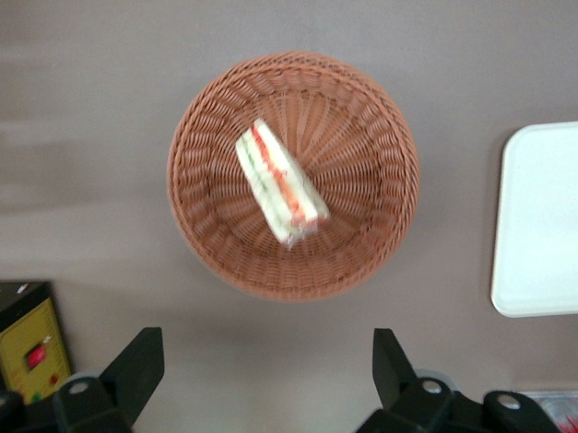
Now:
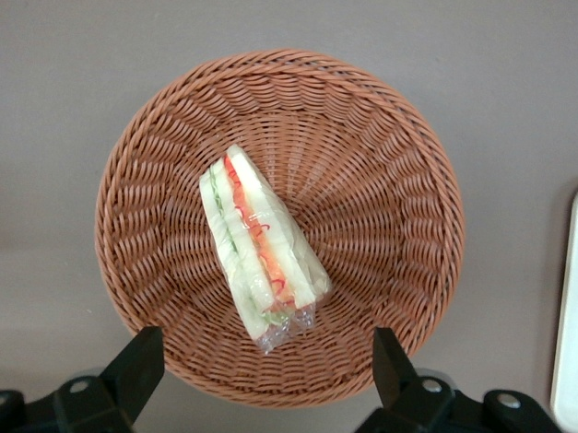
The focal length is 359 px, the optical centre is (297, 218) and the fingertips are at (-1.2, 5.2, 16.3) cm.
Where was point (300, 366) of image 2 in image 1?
[310, 272]
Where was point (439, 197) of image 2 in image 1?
[401, 149]
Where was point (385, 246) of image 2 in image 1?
[368, 186]
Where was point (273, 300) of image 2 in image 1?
[291, 217]
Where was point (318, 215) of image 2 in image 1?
[319, 165]
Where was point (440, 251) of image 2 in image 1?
[403, 187]
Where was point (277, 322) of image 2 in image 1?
[294, 232]
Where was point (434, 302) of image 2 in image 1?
[400, 222]
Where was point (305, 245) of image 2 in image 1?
[311, 185]
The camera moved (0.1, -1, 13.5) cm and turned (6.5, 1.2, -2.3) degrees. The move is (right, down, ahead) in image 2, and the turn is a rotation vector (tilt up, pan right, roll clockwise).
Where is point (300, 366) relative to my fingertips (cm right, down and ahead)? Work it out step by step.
In image 1: (310, 272)
Lens distortion: small
Corrected for the turn = (310, 272) rotated by (-6.5, -1.2, 2.3) degrees = (300, 315)
Parallax in y = 315 - 366 = -51 px
Pixels from centre = 315 - 218 = 97 px
Depth = (focal length * move down - pixels from centre * move ahead) / parallax = (359 * (-1) - 97 * 13.5) / (-51) = (-359 - 1309.5) / (-51) = -1668.5 / (-51) = 32.7 cm
Right of the camera = (x - centre x) * depth / focal length = (300 - 297) * 32.7 / 359 = 0.3 cm
Down from the camera = (y - centre y) * depth / focal length = (366 - 218) * 32.7 / 359 = 13.5 cm
Offset = (right, down, depth) - fingertips = (0.3, 13.5, 32.7) - (-1.2, 5.2, 16.3) = (1.5, 8.3, 16.4) cm
Is that point where the fingertips would close? no
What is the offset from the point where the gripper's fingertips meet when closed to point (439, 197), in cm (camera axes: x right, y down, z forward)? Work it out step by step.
In image 1: (401, 149)
Lens distortion: small
Corrected for the turn = (401, 149) rotated by (-6.5, -1.2, 2.3) degrees = (393, 195)
Parallax in x = 393 - 439 = -46 px
Pixels from centre = 393 - 297 = 96 px
Depth = (focal length * move right - pixels from centre * move ahead) / parallax = (359 * 0.1 - 96 * 13.5) / (-46) = (35.9 - 1296) / (-46) = -1260.1 / (-46) = 27.4 cm
Right of the camera = (x - centre x) * depth / focal length = (439 - 297) * 27.4 / 359 = 10.8 cm
Down from the camera = (y - centre y) * depth / focal length = (197 - 218) * 27.4 / 359 = -1.6 cm
Offset = (right, down, depth) - fingertips = (10.8, -1.6, 27.4) - (-1.2, 5.2, 16.3) = (12.0, -6.8, 11.1) cm
Is that point where the fingertips would close? no
